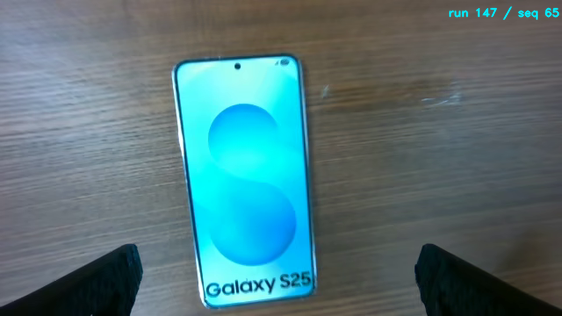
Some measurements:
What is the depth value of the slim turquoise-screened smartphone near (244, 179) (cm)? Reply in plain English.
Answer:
Close to 16.6 cm.
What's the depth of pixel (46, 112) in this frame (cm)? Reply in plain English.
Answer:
Roughly 15.6 cm.
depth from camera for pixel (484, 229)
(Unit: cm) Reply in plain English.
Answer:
The depth is 19.6 cm.
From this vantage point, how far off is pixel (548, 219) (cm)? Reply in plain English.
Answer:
Close to 20.1 cm.
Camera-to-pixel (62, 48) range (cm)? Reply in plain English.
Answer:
Close to 15.3 cm.
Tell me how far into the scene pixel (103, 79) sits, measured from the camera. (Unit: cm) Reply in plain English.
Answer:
About 15.8 cm from the camera.
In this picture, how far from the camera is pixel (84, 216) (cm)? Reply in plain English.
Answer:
Close to 16.4 cm.
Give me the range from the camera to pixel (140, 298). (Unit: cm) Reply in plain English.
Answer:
17.3 cm, roughly.
